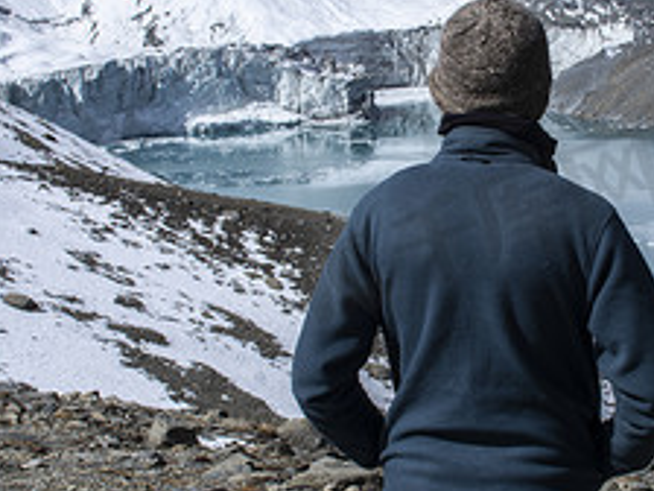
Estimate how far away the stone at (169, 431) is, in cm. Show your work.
Endpoints: (147, 432), (198, 439)
Real size: about 30.4 cm
Apparent size = sqrt((198 - 147)^2 + (439 - 432)^2) = 51 px
Focal length: about 1070 px
Depth = focal length * real size / apparent size = 1070 * 30.4 / 51 = 637.8 cm
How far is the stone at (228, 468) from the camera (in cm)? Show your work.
Endpoints: (204, 476), (250, 461)
Real size: about 26.1 cm
Apparent size = sqrt((250 - 204)^2 + (476 - 461)^2) = 48 px
Depth = focal length * real size / apparent size = 1070 * 26.1 / 48 = 581.8 cm
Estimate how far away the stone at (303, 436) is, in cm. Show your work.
Endpoints: (286, 419), (317, 450)
Real size: about 27.3 cm
Apparent size = sqrt((317 - 286)^2 + (450 - 419)^2) = 44 px
Depth = focal length * real size / apparent size = 1070 * 27.3 / 44 = 663.9 cm
